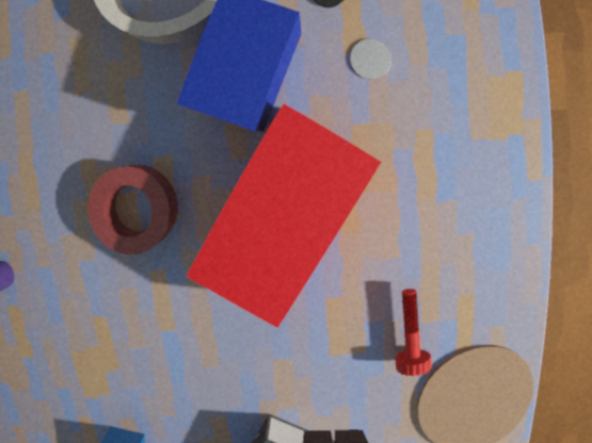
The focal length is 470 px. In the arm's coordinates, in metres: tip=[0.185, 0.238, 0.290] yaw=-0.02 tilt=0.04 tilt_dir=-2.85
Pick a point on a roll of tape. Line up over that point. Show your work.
Roll of tape: pixel (110, 218)
Going straight down, the gripper lands at: (318, 242)
Gap right in the picture: about -0.129 m
Gap up in the picture: about 0.016 m
Picture right, in the arm's axes = (cos(yaw), sin(yaw)) = (cos(-0.02), sin(-0.02)) = (1.000, -0.020)
Picture up, in the arm's axes = (-sin(yaw), cos(yaw)) = (0.020, 1.000)
Move = gap right * picture right + gap up * picture up = -0.129 * (1.000, -0.020) + 0.016 * (0.020, 1.000) = (-0.129, 0.019) m
New position = tip + move = (0.185, 0.238) + (-0.129, 0.019) = (0.056, 0.257) m
Distance to move = sqrt((-0.129)^2 + 0.019^2) = 0.130 m
Already lined up (within 0.02 m)? 0.130 >= 0.02, so no
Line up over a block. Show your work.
Block: pixel (283, 215)
Going straight down, the gripper lands at: (318, 242)
Gap right in the picture: about -0.018 m
Gap up in the picture: about 0.025 m
Picture right, in the arm's axes = (cos(yaw), sin(yaw)) = (cos(-0.02), sin(-0.02)) = (1.000, -0.020)
Picture up, in the arm's axes = (-sin(yaw), cos(yaw)) = (0.020, 1.000)
Move = gap right * picture right + gap up * picture up = -0.018 * (1.000, -0.020) + 0.025 * (0.020, 1.000) = (-0.017, 0.025) m
New position = tip + move = (0.185, 0.238) + (-0.017, 0.025) = (0.168, 0.263) m
Distance to move = sqrt((-0.017)^2 + 0.025^2) = 0.030 m
Already lined up (within 0.02 m)? 0.030 >= 0.02, so no
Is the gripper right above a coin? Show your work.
Coin: pixel (370, 59)
Going straight down, the gripper lands at: (318, 242)
Gap right in the picture: about 0.031 m
Gap up in the picture: about 0.112 m
Picture right, in the arm's axes = (cos(yaw), sin(yaw)) = (cos(-0.02), sin(-0.02)) = (1.000, -0.020)
Picture up, in the arm's axes = (-sin(yaw), cos(yaw)) = (0.020, 1.000)
Move = gap right * picture right + gap up * picture up = 0.031 * (1.000, -0.020) + 0.112 * (0.020, 1.000) = (0.033, 0.111) m
New position = tip + move = (0.185, 0.238) + (0.033, 0.111) = (0.218, 0.349) m
Distance to move = sqrt(0.033^2 + 0.111^2) = 0.116 m
Lined up (within 0.02 m)? 0.116 >= 0.02, so no
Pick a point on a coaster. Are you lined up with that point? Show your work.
Coaster: pixel (475, 397)
Going straight down, the gripper lands at: (318, 242)
Gap right in the picture: about 0.115 m
Gap up in the picture: about -0.113 m
Picture right, in the arm's axes = (cos(yaw), sin(yaw)) = (cos(-0.02), sin(-0.02)) = (1.000, -0.020)
Picture up, in the arm's axes = (-sin(yaw), cos(yaw)) = (0.020, 1.000)
Move = gap right * picture right + gap up * picture up = 0.115 * (1.000, -0.020) + (-0.113) * (0.020, 1.000) = (0.113, -0.115) m
New position = tip + move = (0.185, 0.238) + (0.113, -0.115) = (0.298, 0.123) m
Distance to move = sqrt(0.113^2 + (-0.115)^2) = 0.161 m
Lined up (within 0.02 m)? 0.161 >= 0.02, so no
